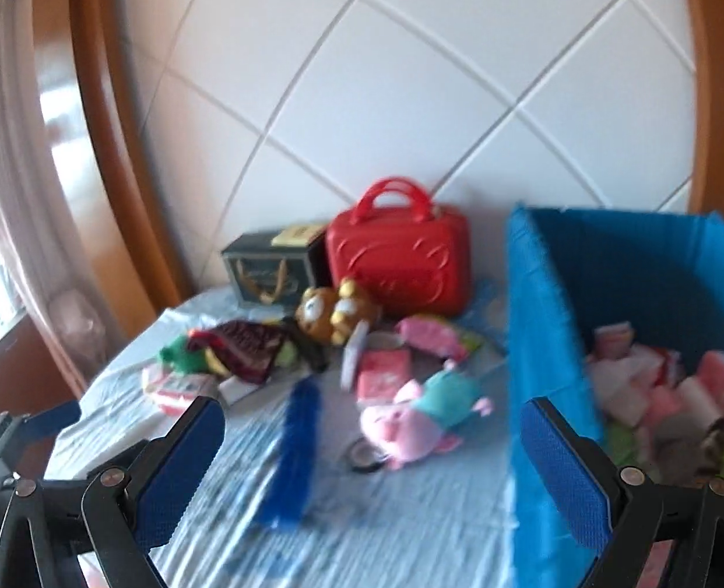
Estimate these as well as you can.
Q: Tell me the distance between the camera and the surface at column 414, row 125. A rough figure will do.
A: It's roughly 711 millimeters from the lens.
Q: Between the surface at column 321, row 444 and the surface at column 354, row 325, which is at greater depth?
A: The surface at column 354, row 325 sits farther back.
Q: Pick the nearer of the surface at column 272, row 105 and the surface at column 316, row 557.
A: Looks like the surface at column 316, row 557.
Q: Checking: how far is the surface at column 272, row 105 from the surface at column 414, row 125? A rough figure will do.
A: They're about 341 millimeters apart.
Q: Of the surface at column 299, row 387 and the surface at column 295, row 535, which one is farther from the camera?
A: The more distant is the surface at column 299, row 387.
